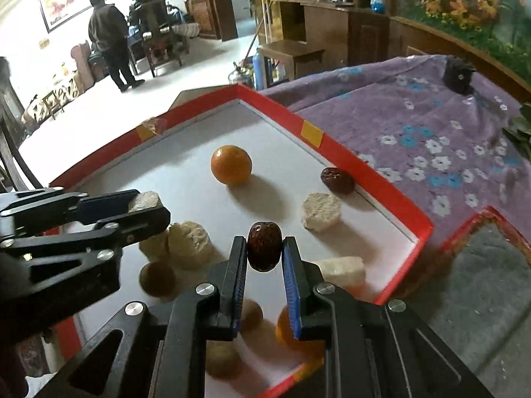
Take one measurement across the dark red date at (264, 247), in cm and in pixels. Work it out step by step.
Real size: about 2.7 cm
Opposite edges: (264, 221), (264, 272)
Size in the image = 272 - 221 = 51 px
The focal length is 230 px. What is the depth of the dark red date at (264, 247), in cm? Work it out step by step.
Depth = focal length * real size / size in the image = 230 * 2.7 / 51 = 12.2 cm
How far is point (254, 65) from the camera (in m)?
1.619
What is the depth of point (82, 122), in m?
2.106
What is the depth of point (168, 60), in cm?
268.9
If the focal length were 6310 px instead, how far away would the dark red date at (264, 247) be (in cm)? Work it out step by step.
Depth = focal length * real size / size in the image = 6310 * 2.7 / 51 = 334.1 cm
